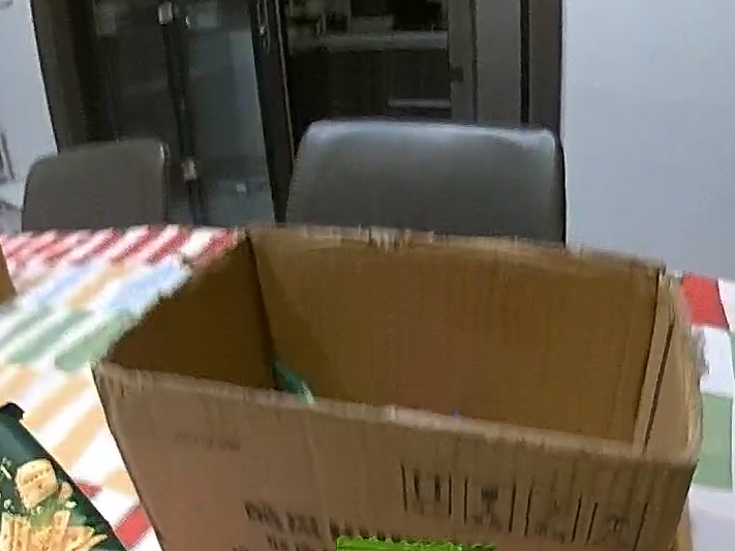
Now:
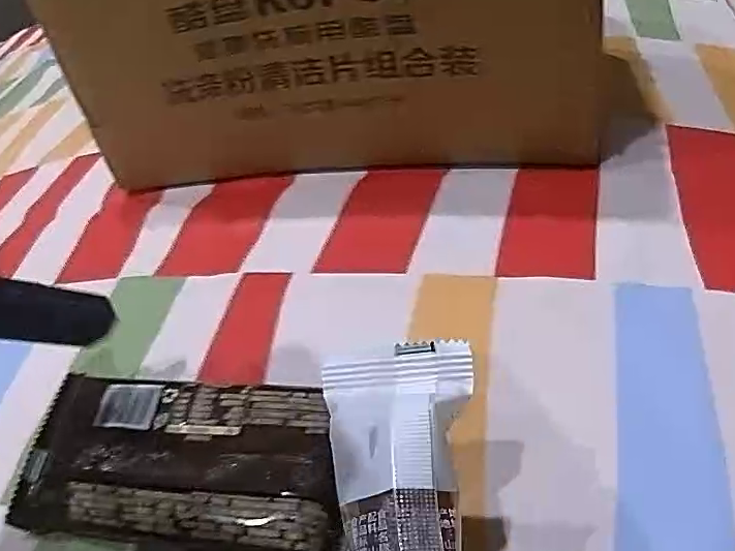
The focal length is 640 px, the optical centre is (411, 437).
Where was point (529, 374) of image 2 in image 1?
out of view
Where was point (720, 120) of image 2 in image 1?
out of view
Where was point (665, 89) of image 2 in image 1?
out of view
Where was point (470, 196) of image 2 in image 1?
out of view
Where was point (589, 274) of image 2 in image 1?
out of view
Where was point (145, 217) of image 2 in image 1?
out of view
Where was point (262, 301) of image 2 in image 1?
out of view
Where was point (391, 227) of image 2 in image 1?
out of view
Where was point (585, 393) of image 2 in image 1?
out of view
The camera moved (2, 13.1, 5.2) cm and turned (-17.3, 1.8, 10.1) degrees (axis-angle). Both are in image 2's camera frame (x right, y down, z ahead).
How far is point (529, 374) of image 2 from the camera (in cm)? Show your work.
Same point in image 1: out of view, so can't triangulate
Estimated depth ~ 19.5 cm
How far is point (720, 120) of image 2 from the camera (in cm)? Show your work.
Same point in image 1: out of view, so can't triangulate
Estimated depth ~ 26.3 cm
